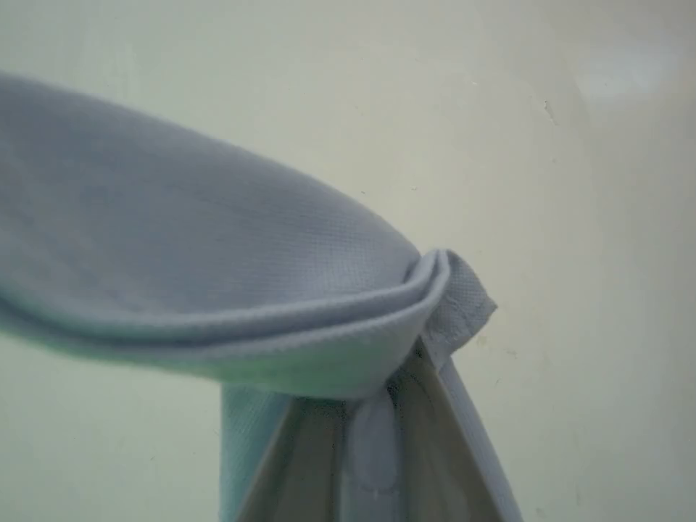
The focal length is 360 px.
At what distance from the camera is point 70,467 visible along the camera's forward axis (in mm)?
426

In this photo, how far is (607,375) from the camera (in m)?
0.47

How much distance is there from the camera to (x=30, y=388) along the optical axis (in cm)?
43.3

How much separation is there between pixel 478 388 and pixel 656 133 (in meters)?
0.49

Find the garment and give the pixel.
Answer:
[172,238]

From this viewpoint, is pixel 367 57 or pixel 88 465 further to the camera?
pixel 367 57

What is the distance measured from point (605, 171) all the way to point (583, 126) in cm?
7.7

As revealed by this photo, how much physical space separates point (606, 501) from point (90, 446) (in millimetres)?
648

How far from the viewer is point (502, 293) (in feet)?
1.56

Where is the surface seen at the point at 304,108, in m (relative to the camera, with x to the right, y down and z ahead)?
(-0.064, -0.217, 0.513)

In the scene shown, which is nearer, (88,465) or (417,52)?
(88,465)

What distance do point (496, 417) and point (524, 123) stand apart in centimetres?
41.8

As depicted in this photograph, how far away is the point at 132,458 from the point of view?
0.43 meters

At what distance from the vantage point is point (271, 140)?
496mm

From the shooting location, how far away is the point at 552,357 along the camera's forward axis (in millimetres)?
472

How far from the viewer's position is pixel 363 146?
0.50 meters

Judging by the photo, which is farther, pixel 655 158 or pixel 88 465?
pixel 655 158

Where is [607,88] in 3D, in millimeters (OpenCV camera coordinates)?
(403, -270, 512)
